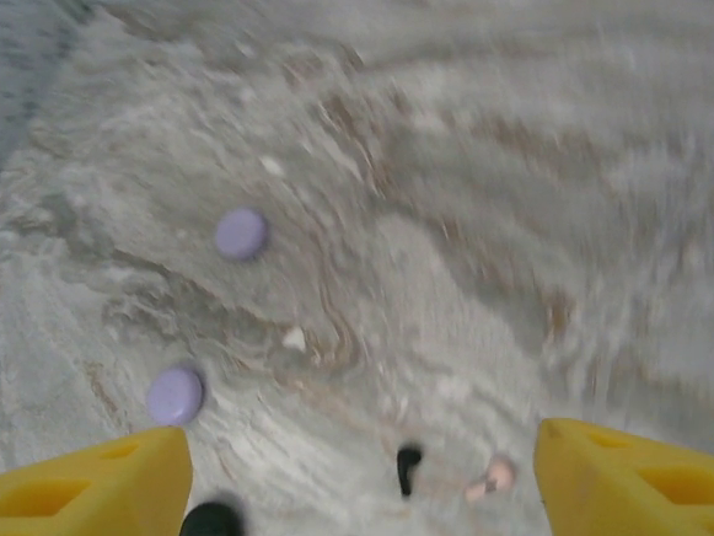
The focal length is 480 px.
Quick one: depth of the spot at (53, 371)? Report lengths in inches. 18.7
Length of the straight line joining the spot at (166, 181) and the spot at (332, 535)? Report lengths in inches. 15.2
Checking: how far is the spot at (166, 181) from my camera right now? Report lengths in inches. 20.4
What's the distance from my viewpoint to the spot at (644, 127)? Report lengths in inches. 13.8
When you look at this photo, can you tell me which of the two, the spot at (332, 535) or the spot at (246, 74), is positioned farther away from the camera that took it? spot at (246, 74)
